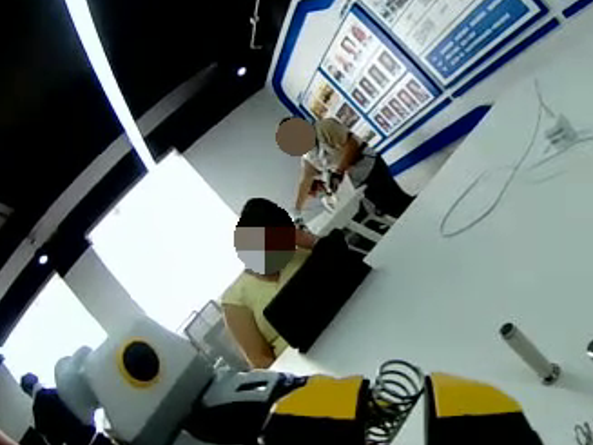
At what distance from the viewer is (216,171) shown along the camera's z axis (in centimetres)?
486.2

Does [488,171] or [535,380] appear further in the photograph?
[488,171]

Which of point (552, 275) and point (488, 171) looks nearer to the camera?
point (552, 275)

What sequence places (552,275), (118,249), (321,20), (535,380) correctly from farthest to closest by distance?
(118,249) → (321,20) → (552,275) → (535,380)

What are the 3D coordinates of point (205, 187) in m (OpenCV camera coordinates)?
(-1.171, -0.416, 4.779)

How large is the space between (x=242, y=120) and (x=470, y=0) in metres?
3.55

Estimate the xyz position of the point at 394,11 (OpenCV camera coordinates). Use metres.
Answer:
(0.680, -1.629, 2.559)

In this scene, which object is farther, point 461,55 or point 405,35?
point 405,35

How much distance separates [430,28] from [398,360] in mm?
2709

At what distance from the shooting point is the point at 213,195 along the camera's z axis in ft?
15.70

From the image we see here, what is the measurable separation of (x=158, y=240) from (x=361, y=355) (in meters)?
4.44

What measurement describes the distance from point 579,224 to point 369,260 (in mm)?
577

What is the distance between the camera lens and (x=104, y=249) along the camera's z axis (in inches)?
172.61

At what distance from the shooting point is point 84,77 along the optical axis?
302.8cm

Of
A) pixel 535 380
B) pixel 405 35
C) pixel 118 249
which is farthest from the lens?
pixel 118 249

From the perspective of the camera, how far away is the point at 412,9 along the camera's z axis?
7.925 ft

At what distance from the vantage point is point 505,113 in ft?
2.84

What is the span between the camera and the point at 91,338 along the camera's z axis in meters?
4.13

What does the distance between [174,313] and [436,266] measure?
4445mm

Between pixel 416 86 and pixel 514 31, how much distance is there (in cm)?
116.5

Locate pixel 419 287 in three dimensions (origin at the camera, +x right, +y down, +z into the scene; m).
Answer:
(0.169, 0.093, 0.508)

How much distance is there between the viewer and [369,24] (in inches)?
112.54

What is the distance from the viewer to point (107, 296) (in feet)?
14.09
